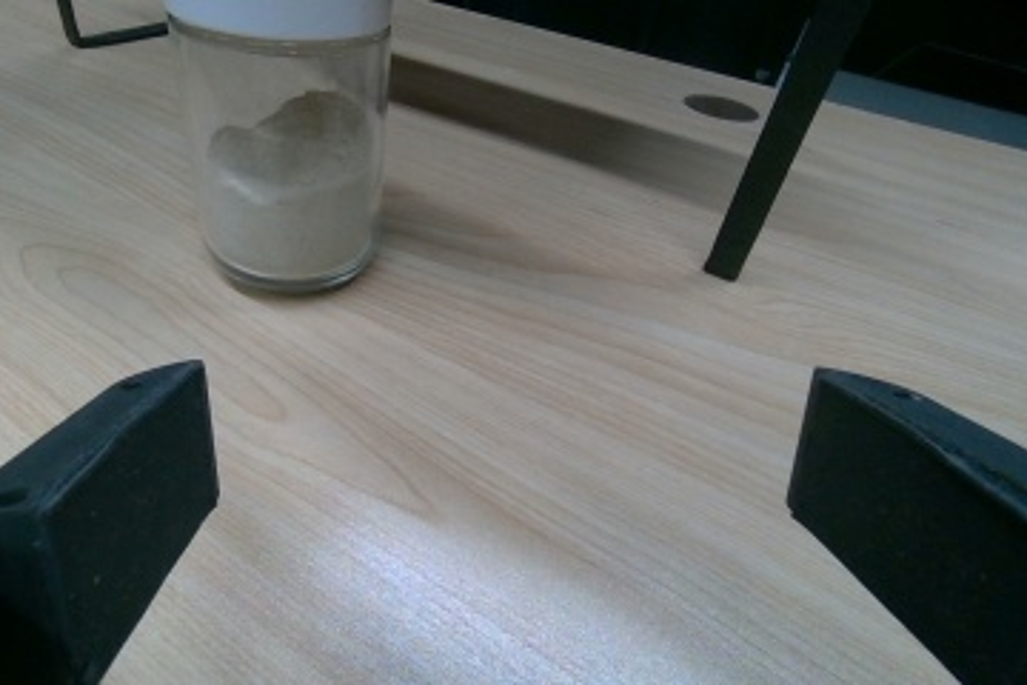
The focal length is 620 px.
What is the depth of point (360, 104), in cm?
15.2
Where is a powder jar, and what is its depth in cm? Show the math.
Pixel: (289, 158)
Opposite edges: (195, 146), (383, 146)
Size in the image = 383 - 195 = 188 px
Real size ≈ 4.8 cm
Depth = focal length · real size / size in the image = 620 · 4.8 / 188 = 15.8 cm
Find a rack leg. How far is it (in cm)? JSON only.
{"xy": [777, 158], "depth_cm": 18.6}
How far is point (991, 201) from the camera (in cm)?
29.7
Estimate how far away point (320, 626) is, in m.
0.107
